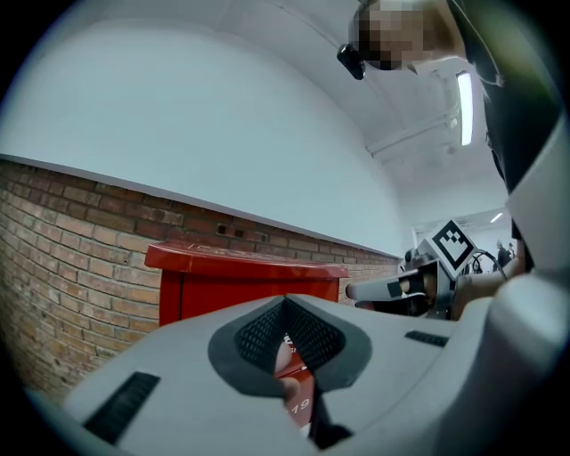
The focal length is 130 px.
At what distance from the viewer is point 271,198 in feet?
1.739

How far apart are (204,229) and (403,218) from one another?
3419mm

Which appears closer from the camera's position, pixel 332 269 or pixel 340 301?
pixel 332 269

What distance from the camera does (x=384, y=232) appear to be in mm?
1409

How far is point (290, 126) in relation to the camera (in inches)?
26.49

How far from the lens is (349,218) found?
0.898 m

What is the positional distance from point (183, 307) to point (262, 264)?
10.9cm

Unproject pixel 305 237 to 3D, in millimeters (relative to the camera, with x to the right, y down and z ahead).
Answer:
(120, 54, 773)

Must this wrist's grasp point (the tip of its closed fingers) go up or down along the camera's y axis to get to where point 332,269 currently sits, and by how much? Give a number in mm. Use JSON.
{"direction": "down", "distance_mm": 29}

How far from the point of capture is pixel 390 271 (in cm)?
181.5

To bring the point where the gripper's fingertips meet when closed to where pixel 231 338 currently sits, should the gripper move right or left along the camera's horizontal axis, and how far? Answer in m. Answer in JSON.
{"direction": "left", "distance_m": 0.033}

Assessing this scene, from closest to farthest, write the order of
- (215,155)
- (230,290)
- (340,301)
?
(230,290), (215,155), (340,301)

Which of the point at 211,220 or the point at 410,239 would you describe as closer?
the point at 211,220

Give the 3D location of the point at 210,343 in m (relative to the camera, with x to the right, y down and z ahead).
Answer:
(-0.035, 0.054, 0.046)

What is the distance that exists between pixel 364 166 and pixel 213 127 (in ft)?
4.890

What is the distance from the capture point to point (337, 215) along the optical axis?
81.1 cm

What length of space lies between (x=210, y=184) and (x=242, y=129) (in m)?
0.305

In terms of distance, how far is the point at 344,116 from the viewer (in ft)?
4.161

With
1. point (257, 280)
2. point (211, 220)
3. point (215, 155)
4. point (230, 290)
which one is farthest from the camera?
point (211, 220)

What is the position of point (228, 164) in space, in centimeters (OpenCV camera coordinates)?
(-20.6, -23.2, 44.0)

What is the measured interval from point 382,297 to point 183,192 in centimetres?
50.9

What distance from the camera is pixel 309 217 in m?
0.647

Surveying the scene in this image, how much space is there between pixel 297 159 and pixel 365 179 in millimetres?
973

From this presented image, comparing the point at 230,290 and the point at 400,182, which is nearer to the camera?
the point at 230,290

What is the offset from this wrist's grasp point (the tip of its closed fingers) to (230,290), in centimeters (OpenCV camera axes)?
(-7.6, 2.4, 4.1)

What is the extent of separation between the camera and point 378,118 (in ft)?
4.329

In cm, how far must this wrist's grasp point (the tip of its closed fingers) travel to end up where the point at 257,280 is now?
7.9
